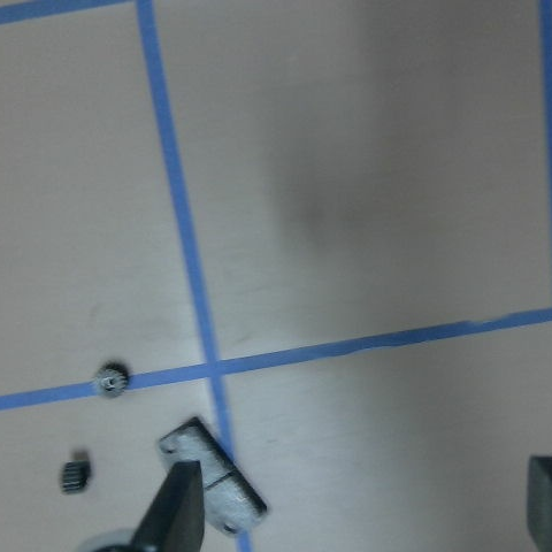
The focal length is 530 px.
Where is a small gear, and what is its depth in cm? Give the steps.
Pixel: (76, 472)
Endpoints: (75, 461), (75, 492)
Span in the image = 492 - 461 = 31 px
Actual span ≈ 2.1 cm
Distance = focal length × actual span / span in the image = 530 × 2.1 / 31 = 35.9 cm
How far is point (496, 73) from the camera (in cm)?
33.1
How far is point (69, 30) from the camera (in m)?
0.32
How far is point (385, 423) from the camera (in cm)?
37.1
